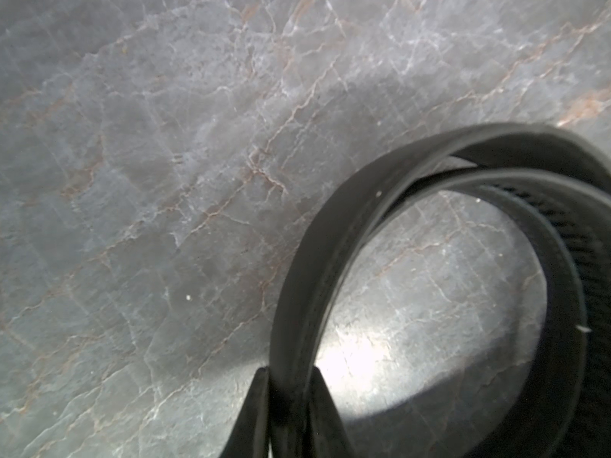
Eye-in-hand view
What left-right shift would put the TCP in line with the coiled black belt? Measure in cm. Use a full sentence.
The left/right gap between the gripper fingers and the coiled black belt measures 15.0cm right.
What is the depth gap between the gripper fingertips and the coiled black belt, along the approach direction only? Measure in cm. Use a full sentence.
The forward offset of the coiled black belt from the gripper's fingertips along the gripper's axis is 1.5cm.
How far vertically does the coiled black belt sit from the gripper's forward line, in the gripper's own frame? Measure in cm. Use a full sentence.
Relative to where the jaws point in the wrist view, the coiled black belt is 4.5cm down.
